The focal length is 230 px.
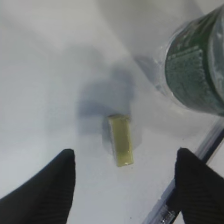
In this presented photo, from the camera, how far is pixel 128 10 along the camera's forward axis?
163 millimetres

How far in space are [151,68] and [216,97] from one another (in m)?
0.082

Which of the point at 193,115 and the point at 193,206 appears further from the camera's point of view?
the point at 193,115

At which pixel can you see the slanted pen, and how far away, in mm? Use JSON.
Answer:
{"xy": [205, 150], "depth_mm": 176}

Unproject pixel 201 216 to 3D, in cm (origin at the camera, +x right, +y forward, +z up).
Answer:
(3.4, 8.7, -3.9)

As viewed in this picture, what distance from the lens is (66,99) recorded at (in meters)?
0.166

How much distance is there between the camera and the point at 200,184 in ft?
0.287

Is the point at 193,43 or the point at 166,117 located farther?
the point at 166,117

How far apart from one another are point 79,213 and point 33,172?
46 mm

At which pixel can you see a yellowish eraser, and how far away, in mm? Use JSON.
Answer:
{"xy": [122, 140], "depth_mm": 150}

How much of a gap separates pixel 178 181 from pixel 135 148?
0.063 metres

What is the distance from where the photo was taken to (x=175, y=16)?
166 millimetres

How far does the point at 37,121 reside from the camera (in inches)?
6.55

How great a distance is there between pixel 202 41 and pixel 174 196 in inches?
4.84

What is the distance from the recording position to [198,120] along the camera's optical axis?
0.176 m

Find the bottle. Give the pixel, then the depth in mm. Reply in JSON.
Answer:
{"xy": [214, 65], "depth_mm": 85}

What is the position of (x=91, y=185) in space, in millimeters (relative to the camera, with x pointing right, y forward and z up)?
(-15, 174, -55)

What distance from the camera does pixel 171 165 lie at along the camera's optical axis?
0.583 ft

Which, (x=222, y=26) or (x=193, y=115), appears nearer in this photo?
(x=222, y=26)

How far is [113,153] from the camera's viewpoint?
173 mm
